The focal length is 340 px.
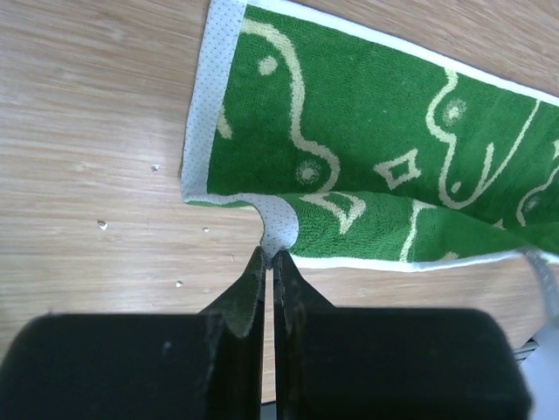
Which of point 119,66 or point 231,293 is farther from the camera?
point 119,66

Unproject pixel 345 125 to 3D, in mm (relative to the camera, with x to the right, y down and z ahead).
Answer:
(44, -58, 232)

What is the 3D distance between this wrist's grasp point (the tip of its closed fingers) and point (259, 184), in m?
0.093

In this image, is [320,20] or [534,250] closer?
[320,20]

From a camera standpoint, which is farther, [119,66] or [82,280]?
[82,280]

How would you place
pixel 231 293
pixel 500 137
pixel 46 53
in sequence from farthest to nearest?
1. pixel 500 137
2. pixel 46 53
3. pixel 231 293

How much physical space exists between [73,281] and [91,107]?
12.2 cm

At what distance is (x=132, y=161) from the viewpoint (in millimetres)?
198

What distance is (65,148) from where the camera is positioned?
18.1cm

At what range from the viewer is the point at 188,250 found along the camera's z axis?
0.249m

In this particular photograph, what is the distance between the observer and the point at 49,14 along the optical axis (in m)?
0.148

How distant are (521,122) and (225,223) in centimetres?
26.8

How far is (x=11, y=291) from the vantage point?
0.217 meters

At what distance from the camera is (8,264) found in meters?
0.206

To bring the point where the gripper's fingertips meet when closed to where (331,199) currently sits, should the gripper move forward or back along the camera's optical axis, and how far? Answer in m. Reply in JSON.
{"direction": "forward", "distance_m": 0.046}

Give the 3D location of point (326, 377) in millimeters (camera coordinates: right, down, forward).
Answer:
(4, 15, 30)

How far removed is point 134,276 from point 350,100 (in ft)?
0.631

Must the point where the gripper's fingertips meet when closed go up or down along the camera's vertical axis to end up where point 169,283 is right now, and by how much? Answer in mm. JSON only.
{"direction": "down", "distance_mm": 37}

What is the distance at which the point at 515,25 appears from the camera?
0.238 meters

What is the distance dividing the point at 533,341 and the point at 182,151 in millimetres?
829

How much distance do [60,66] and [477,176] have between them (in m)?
0.326

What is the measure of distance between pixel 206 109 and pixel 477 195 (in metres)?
0.272

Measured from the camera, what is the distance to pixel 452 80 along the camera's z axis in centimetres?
24.3

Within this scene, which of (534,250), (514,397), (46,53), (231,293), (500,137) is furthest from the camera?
(534,250)

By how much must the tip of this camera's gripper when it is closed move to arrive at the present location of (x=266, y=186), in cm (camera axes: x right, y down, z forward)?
(-0.6, -3.5, 8.8)

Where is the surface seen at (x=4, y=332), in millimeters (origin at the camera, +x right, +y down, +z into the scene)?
(-189, 82, 233)

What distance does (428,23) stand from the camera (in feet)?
0.700
